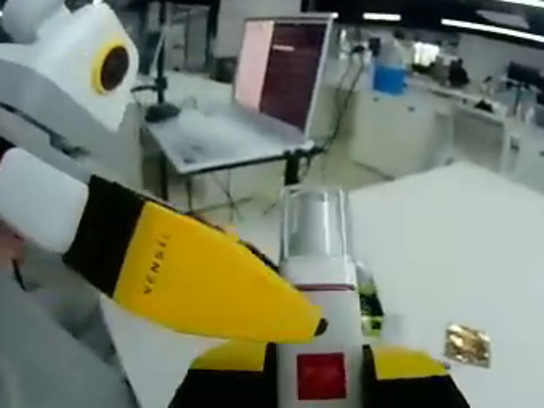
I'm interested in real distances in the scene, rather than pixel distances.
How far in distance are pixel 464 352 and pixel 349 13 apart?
5.799 m

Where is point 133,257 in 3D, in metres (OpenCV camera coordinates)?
(-0.039, 0.015, 0.088)

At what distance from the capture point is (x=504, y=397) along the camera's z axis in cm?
27.0

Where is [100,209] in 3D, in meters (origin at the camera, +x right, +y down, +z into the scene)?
(-0.049, 0.002, 0.089)

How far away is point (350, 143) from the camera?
3.077 meters

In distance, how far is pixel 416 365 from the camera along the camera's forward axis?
0.277ft

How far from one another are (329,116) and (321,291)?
136.65 inches

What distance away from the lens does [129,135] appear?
5.497 ft

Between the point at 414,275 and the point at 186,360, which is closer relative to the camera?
the point at 186,360

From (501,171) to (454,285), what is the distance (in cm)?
157.9

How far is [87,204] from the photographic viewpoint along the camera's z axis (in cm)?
8.8

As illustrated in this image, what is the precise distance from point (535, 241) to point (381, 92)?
8.437 feet

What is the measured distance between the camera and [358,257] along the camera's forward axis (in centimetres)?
53.7

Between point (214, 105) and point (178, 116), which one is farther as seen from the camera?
point (214, 105)

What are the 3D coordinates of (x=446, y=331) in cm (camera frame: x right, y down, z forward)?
(22.1, 17.0, 37.8)

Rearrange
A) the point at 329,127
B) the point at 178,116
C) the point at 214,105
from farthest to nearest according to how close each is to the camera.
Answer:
the point at 329,127 > the point at 214,105 > the point at 178,116

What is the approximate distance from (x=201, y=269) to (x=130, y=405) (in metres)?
0.290

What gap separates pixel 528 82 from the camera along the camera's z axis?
12.129ft

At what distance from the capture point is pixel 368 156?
2.924 meters

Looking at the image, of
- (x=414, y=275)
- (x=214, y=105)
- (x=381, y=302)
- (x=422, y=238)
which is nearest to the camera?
(x=381, y=302)

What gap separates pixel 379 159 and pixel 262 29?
2.324 meters

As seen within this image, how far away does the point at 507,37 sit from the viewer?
3.734 metres

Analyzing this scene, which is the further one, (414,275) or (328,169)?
(328,169)
